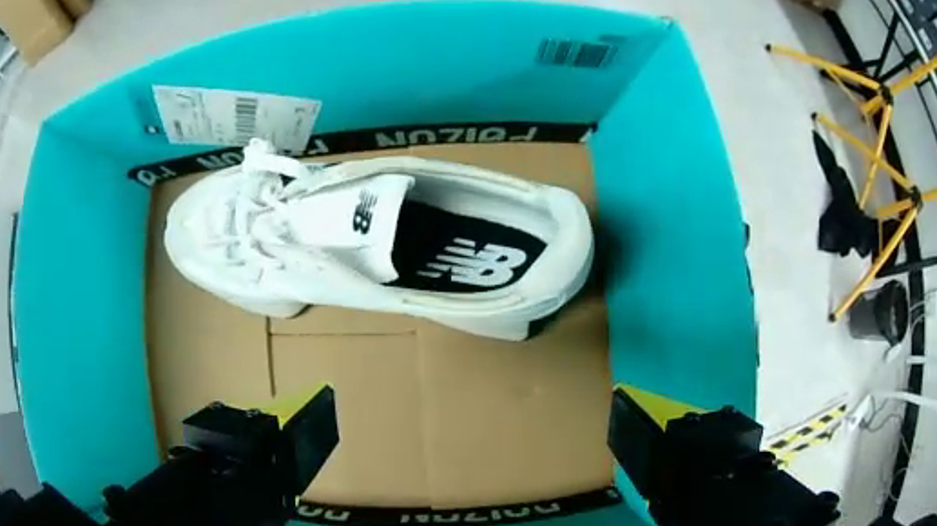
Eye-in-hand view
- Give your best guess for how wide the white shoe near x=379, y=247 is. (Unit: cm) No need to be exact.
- 7 cm
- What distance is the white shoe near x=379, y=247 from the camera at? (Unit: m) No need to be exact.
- 0.16 m
